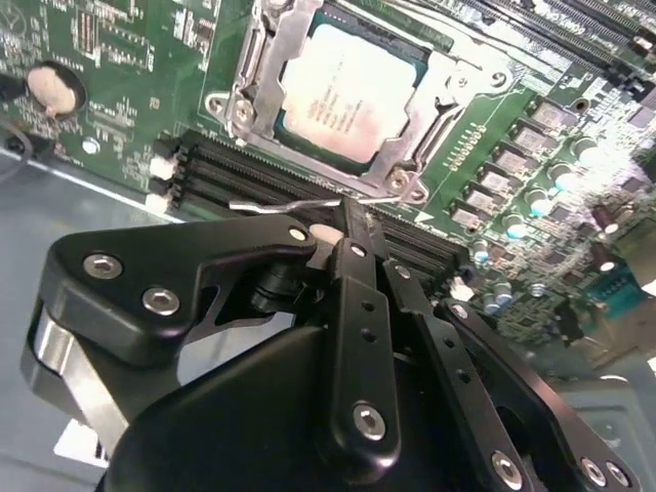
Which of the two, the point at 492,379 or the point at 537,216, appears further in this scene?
the point at 537,216

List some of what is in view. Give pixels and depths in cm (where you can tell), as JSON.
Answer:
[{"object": "thin wire lever", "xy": [278, 208]}, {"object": "cpu", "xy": [347, 91], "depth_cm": 15.0}]

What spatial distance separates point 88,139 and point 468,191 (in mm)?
176

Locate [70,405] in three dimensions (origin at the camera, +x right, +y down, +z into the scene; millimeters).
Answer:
(-49, 31, 76)

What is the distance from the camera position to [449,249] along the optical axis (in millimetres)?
196

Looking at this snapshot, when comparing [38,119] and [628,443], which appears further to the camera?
[38,119]

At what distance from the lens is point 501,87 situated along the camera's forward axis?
14.7 centimetres

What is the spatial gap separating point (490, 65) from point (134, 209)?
170 mm

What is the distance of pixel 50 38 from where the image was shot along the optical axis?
6.36 inches

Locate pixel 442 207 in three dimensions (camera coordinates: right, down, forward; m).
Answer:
(0.053, -0.017, 0.186)

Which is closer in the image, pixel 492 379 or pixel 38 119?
pixel 492 379

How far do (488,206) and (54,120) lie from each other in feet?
0.663

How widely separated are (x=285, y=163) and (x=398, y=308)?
0.100 m

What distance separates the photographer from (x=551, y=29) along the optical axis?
0.133m

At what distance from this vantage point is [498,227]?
0.188 metres

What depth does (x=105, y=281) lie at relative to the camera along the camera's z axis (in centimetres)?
6.8

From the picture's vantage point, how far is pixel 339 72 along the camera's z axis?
0.146 meters

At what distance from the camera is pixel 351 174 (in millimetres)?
176
